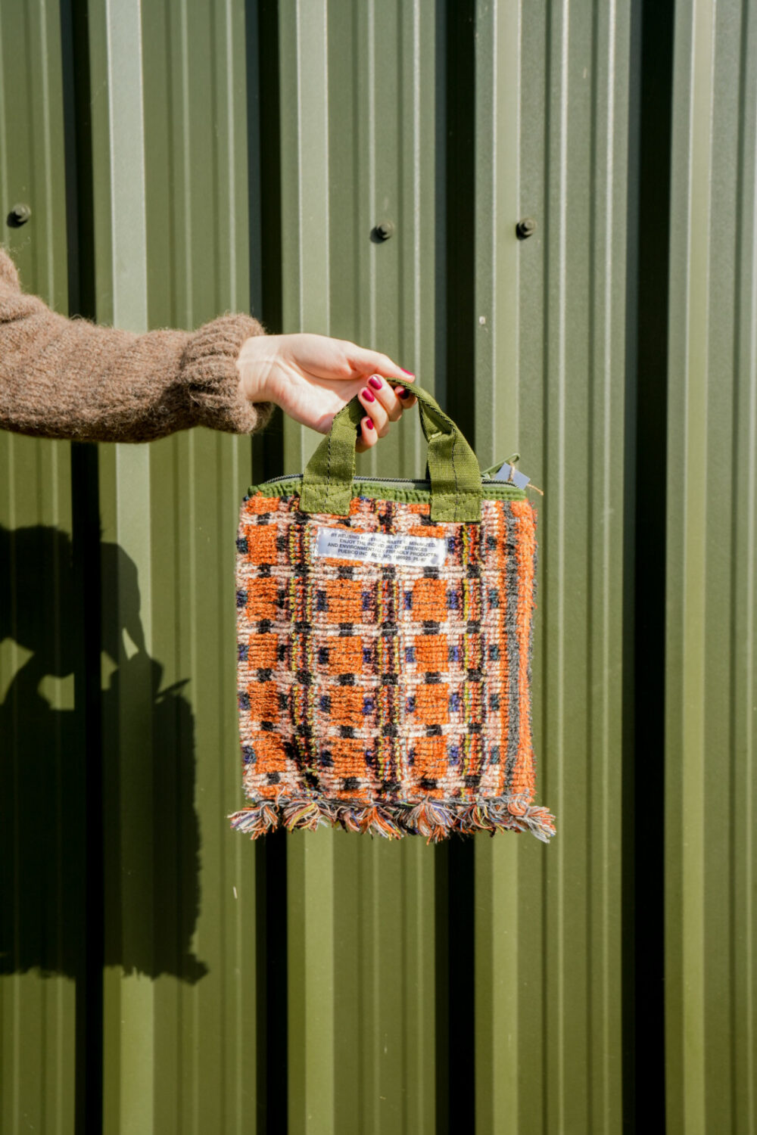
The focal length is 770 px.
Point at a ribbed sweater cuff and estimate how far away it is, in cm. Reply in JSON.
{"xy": [222, 376], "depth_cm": 60.4}
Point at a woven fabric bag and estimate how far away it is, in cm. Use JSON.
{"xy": [386, 644], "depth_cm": 64.0}
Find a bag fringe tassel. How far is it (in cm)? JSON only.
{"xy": [396, 817], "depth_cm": 65.1}
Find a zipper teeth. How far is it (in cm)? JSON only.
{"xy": [372, 480], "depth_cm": 65.3}
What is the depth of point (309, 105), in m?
0.85
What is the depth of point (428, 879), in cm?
89.8
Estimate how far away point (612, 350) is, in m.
0.89
